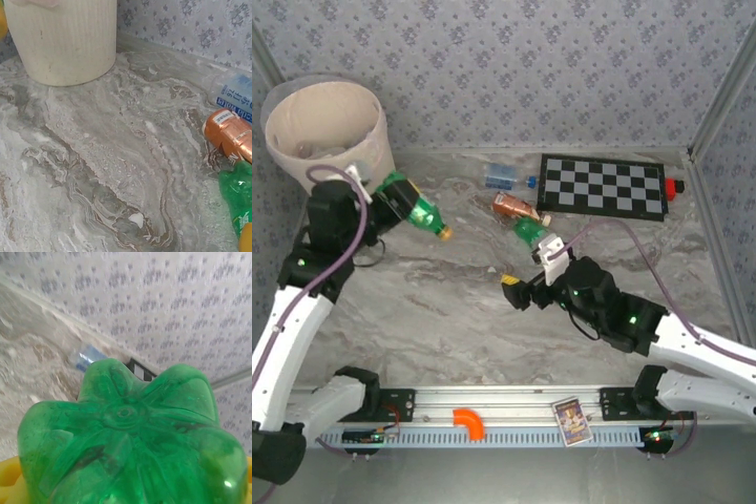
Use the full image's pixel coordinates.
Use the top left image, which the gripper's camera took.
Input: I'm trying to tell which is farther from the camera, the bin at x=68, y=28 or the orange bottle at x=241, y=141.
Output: The bin.
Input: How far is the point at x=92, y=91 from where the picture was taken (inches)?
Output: 22.0 inches.
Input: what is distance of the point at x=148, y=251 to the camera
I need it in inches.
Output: 12.6 inches.
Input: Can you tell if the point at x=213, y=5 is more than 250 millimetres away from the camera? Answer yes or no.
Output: Yes.
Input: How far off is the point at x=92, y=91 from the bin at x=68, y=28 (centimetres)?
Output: 13.5 centimetres.
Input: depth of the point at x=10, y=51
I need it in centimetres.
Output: 73.4 centimetres.
